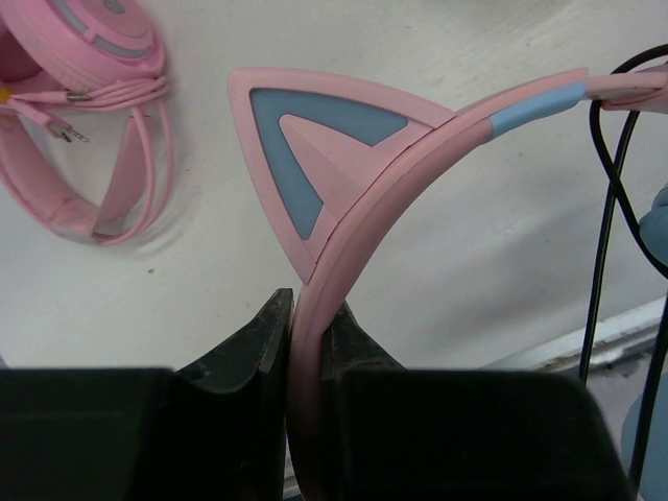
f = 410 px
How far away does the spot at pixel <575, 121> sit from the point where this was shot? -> I'd say 27.4 centimeters.
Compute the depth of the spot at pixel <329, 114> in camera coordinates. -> Somewhere near 9.5 centimeters.
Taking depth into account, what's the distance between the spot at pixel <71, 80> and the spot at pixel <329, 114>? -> Straight line: 26.4 centimeters.
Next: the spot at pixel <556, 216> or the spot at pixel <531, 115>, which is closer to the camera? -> It's the spot at pixel <531, 115>.
